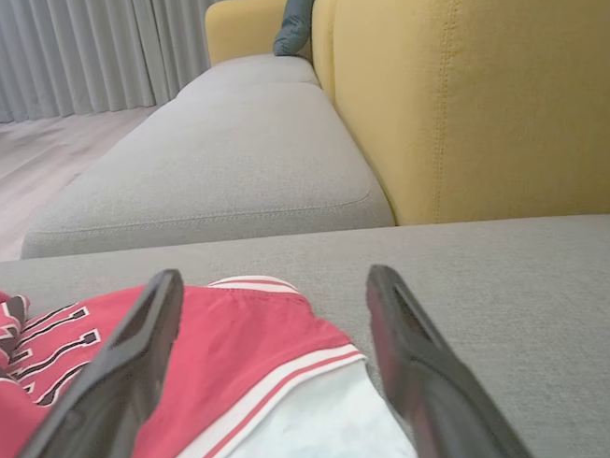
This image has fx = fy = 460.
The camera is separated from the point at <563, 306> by 12.7 inches.
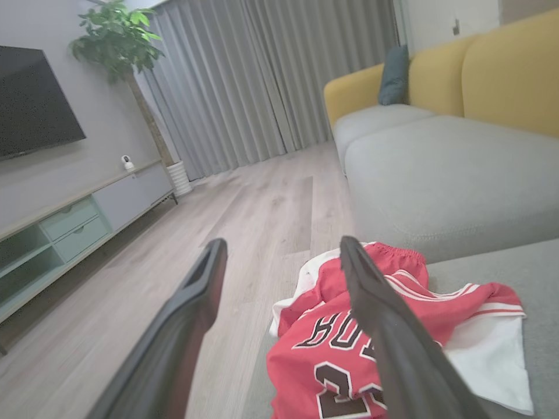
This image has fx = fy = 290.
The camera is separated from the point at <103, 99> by 111.7 inches.
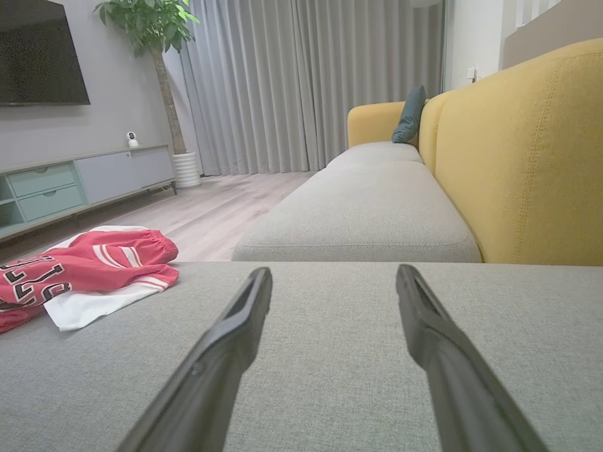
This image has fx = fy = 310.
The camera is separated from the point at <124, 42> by 125.4 inches.
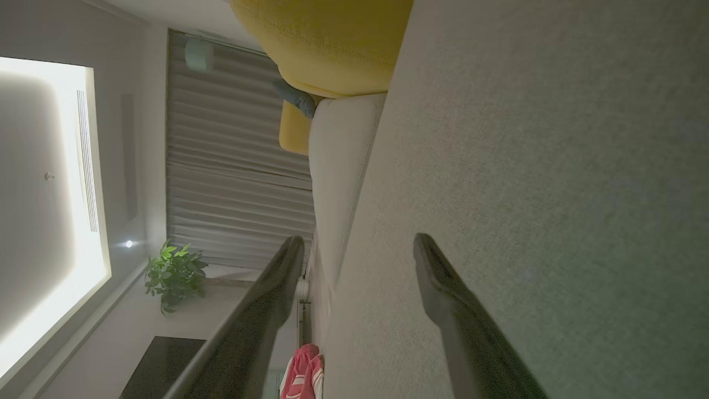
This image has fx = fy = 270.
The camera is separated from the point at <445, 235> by 7.4 inches.
